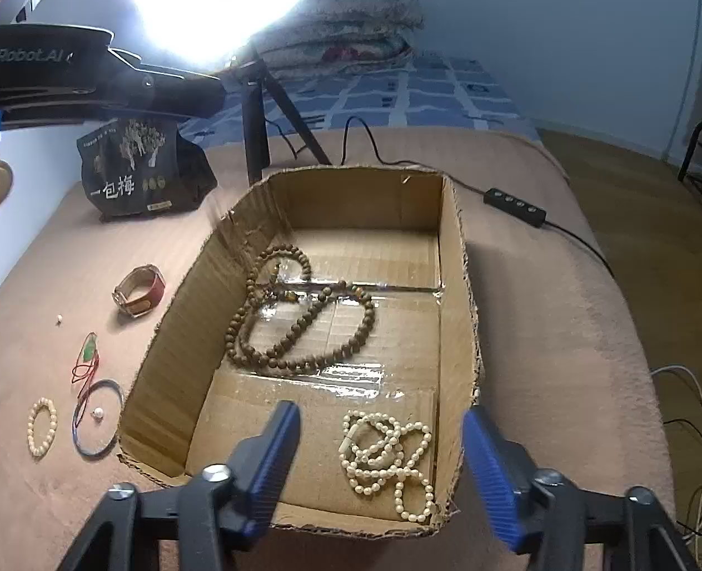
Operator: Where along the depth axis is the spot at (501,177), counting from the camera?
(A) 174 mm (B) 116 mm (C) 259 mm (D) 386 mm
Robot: (D)
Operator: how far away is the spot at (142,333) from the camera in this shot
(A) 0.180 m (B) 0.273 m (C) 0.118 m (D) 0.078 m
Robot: (B)
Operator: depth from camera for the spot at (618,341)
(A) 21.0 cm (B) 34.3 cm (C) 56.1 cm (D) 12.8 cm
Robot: (A)
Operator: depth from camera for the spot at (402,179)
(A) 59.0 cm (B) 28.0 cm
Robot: (B)
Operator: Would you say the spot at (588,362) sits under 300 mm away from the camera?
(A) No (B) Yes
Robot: (B)
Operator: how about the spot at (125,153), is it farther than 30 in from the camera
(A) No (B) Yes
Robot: (A)
